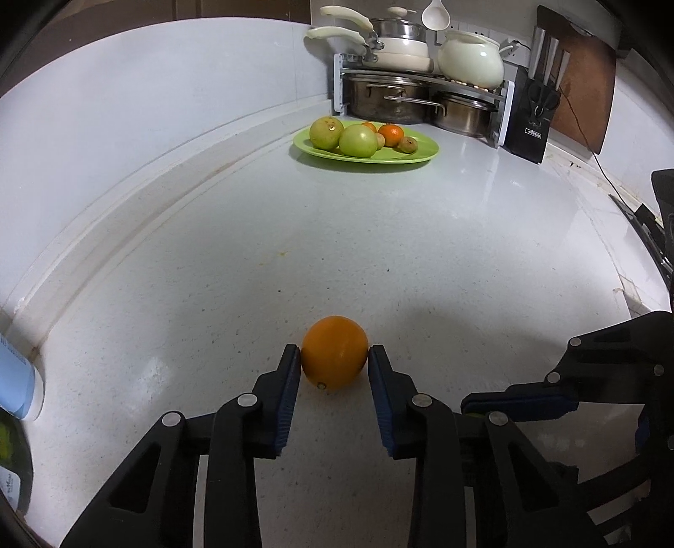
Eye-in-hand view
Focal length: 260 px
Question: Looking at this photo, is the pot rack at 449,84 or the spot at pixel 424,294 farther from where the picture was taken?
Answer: pot rack at 449,84

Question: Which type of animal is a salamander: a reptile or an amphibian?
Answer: An amphibian

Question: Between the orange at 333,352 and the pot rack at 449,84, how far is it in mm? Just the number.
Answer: 576

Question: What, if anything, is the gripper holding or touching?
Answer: A round orange fruit

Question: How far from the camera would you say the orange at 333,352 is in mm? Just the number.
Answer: 111

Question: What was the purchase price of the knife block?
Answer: The photo does not show what the knife block cost.

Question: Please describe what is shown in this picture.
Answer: A black gripper is positioned around an orange fruit on a white countertop, with a green plate of fruit, a rack of pots and a knife block in the background.

